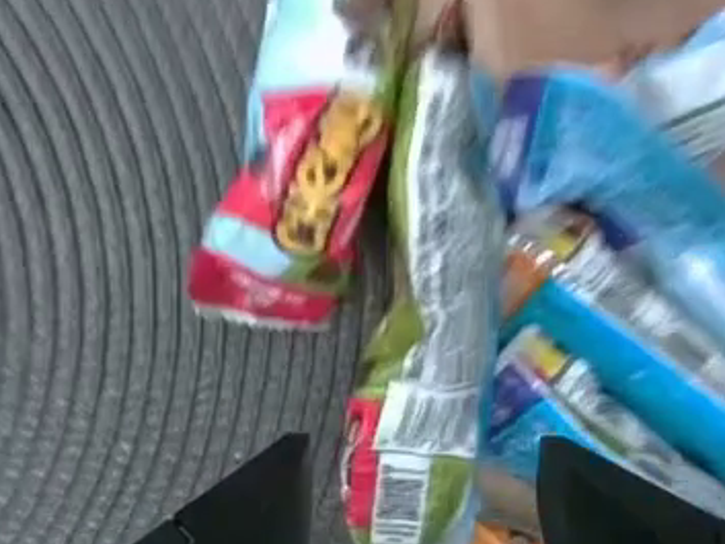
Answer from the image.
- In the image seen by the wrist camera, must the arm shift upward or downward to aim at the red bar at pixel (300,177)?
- Shift up, then it points at the red bar at pixel (300,177).
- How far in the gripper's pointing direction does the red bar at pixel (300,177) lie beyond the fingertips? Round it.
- Still 4 cm.
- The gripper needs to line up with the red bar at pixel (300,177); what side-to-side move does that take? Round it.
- Maybe 2 cm to the left.
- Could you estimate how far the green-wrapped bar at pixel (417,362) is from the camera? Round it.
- Roughly 14 cm.
